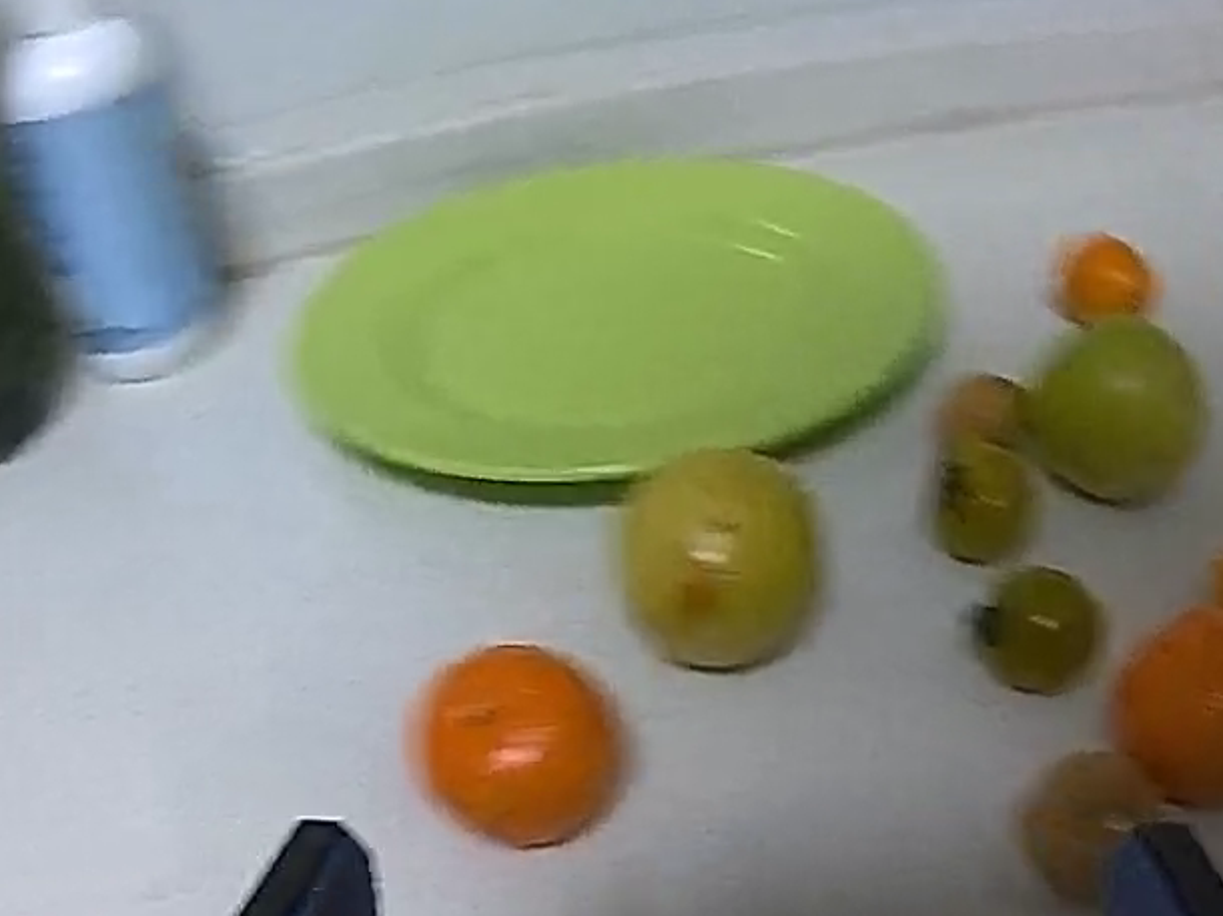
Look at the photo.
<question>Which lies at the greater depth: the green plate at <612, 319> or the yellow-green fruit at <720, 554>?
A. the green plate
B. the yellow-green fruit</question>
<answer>A</answer>
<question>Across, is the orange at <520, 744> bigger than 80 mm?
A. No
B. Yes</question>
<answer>A</answer>
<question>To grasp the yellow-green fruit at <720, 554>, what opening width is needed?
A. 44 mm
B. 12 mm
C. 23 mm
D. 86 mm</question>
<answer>A</answer>
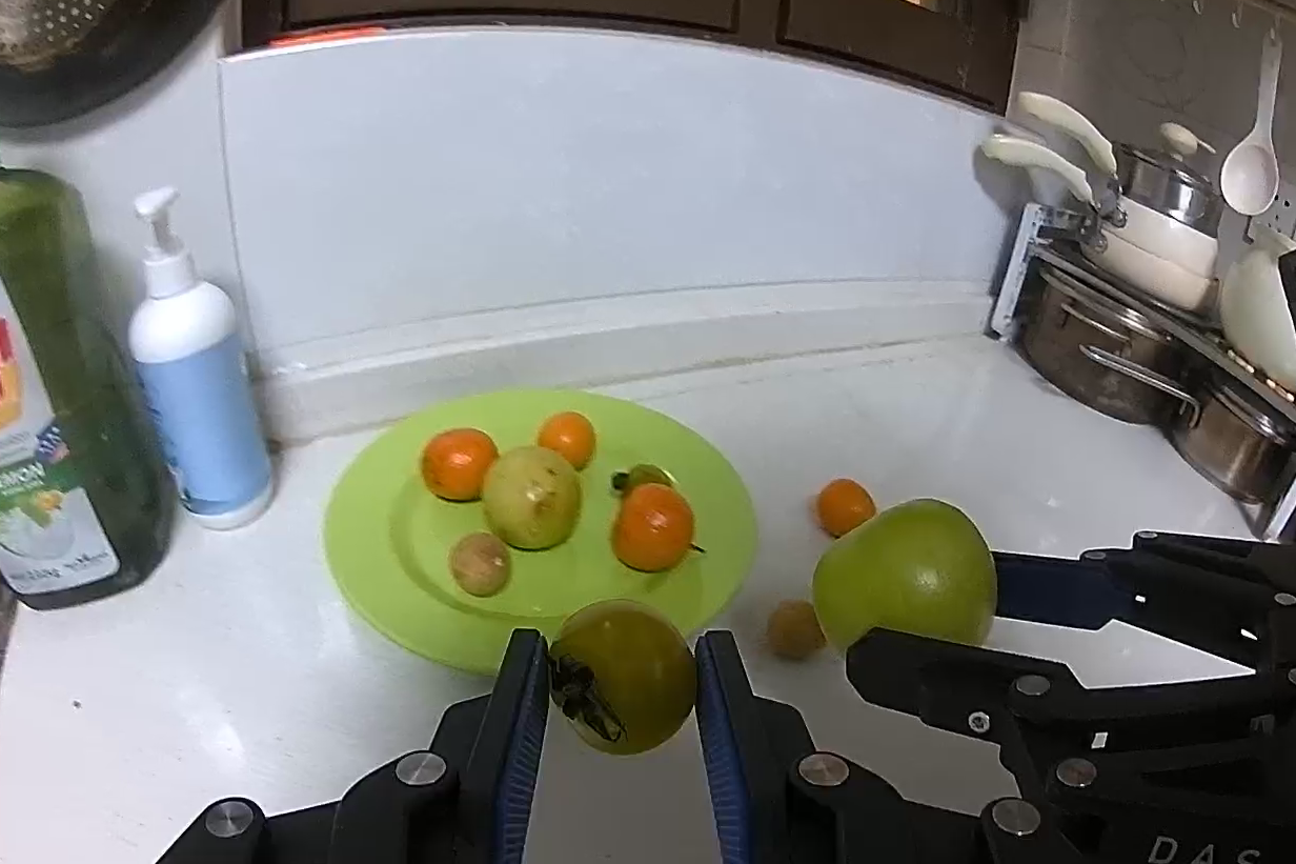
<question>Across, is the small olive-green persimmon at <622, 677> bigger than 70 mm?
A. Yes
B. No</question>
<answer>B</answer>
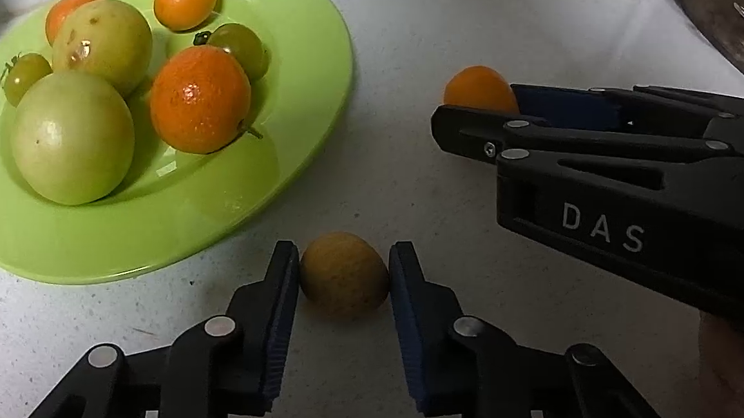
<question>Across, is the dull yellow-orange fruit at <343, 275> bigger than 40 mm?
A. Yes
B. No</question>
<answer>B</answer>
